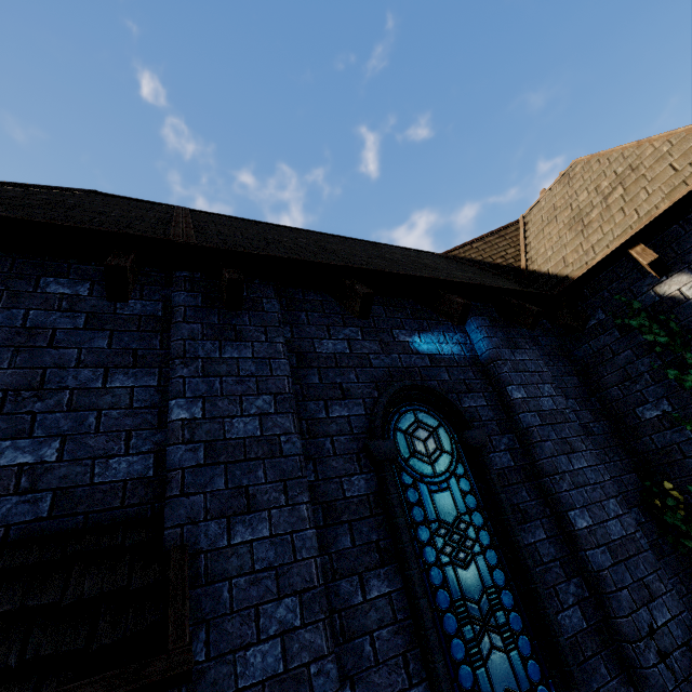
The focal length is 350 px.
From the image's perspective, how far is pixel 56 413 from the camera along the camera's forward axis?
101 inches

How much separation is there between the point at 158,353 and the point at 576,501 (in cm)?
459

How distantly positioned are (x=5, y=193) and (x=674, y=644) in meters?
8.37

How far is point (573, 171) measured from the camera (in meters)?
7.19

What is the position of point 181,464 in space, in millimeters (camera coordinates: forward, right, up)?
(2516, -1199, -861)

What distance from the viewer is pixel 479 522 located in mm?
3471

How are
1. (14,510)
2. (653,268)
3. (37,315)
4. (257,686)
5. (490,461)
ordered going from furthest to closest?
(653,268) → (490,461) → (37,315) → (14,510) → (257,686)

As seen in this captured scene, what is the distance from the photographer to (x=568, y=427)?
4430 mm

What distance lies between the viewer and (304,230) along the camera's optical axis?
727 centimetres

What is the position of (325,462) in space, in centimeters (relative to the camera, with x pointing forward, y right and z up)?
(317, -18, -106)

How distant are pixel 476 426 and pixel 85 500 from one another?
3765 mm

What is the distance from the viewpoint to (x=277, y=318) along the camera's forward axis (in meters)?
3.58

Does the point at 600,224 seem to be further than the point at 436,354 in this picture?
Yes

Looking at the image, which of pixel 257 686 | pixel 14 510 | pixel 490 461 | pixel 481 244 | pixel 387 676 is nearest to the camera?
pixel 257 686

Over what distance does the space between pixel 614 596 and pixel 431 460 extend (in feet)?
6.91

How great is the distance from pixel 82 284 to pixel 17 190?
227 cm

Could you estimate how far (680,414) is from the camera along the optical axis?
4.52 metres

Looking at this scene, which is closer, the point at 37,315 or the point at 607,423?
the point at 37,315

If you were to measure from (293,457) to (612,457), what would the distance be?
458 centimetres

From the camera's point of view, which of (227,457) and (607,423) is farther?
(607,423)

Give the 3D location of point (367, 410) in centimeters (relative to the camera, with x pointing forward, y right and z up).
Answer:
(365, 22, -68)

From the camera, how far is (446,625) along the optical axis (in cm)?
284

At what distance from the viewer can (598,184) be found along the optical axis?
6.09m
